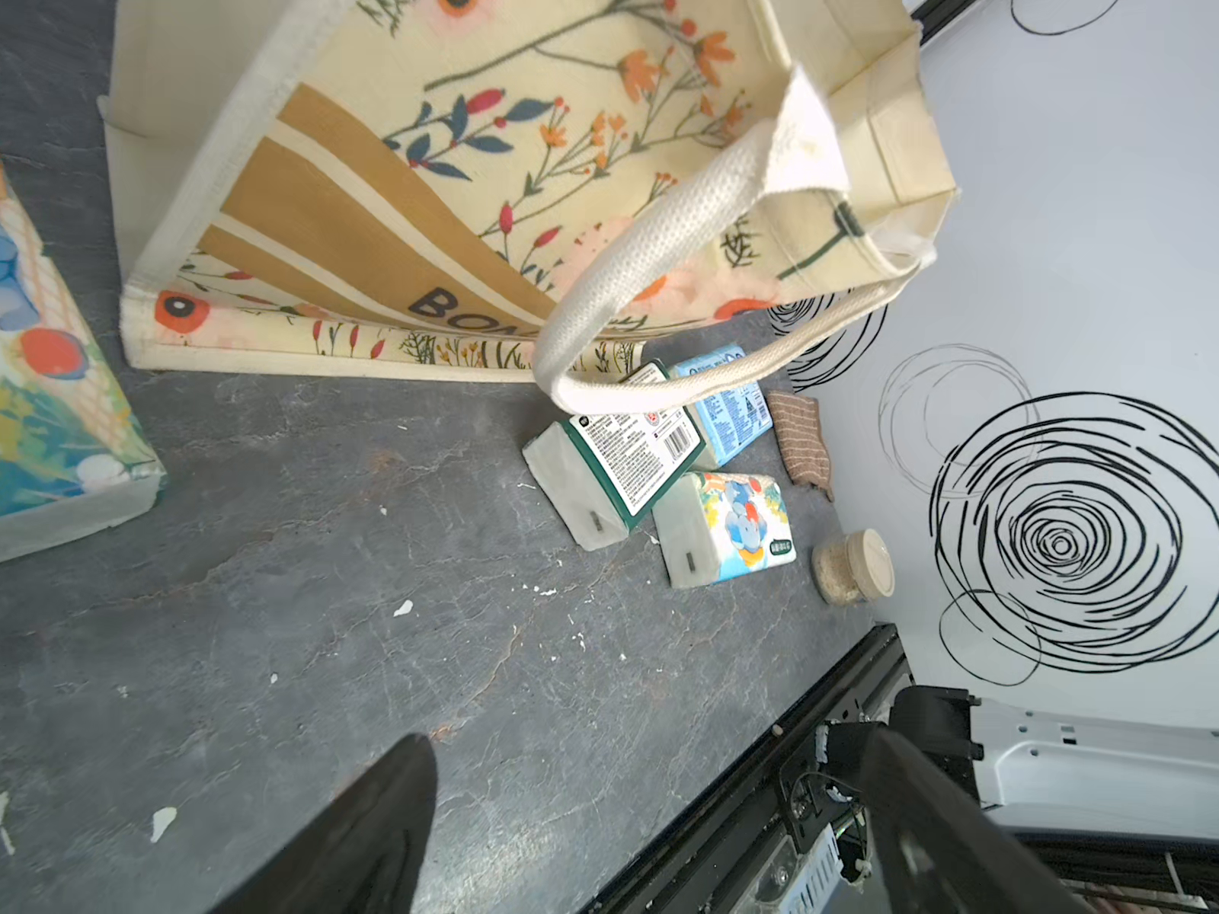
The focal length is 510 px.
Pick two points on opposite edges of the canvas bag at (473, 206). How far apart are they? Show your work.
Physical size ≈ 44.8 cm
Opposite edges: (114, 206), (946, 206)
Size in the image = 946 - 114 = 832 px
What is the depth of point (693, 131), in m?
0.153
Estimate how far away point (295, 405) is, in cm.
28.1
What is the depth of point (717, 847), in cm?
39.3
